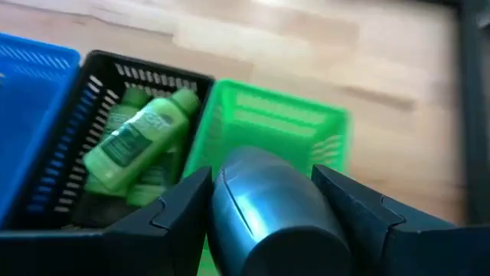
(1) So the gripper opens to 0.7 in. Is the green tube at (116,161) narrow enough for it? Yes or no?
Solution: no
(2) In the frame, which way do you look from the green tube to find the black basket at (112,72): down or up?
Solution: up
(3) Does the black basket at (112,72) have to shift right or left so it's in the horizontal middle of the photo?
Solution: right
